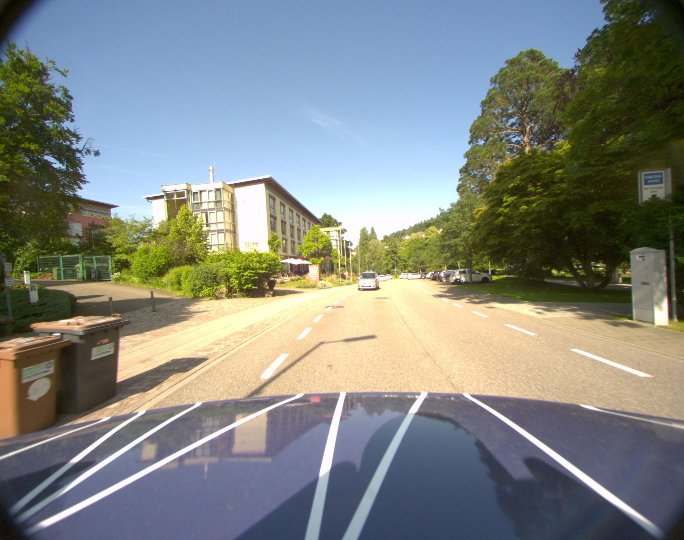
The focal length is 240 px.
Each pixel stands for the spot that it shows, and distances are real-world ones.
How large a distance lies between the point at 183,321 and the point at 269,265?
745 cm

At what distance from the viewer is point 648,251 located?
5.93 meters

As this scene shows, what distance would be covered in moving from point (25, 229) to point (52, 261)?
322 centimetres

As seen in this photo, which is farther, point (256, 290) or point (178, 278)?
point (178, 278)

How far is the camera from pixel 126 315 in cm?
987

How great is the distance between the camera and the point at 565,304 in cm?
979

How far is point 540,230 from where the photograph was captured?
12.9m

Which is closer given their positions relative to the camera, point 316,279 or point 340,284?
point 316,279

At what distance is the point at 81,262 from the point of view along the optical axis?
20188mm

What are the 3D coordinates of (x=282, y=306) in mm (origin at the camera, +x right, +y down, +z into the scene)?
(-3024, 1663, 11866)

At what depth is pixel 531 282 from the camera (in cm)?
1918

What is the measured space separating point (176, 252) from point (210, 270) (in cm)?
831

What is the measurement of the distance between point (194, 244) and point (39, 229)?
1255 cm

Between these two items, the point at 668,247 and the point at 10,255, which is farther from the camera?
the point at 10,255

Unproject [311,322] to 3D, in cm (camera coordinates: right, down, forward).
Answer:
(-107, 167, 806)

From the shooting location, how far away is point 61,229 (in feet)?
70.9

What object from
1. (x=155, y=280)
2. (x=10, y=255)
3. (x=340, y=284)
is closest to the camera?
(x=10, y=255)

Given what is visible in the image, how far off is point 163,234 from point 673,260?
28.1 metres

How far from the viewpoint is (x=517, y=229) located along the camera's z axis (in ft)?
43.3

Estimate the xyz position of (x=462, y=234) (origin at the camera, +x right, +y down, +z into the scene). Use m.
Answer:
(9.30, -2.98, 18.69)

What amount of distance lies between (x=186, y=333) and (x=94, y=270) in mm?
21325

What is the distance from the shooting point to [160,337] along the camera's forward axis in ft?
21.6

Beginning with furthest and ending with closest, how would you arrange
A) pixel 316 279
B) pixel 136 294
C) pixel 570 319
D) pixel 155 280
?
pixel 316 279
pixel 155 280
pixel 136 294
pixel 570 319
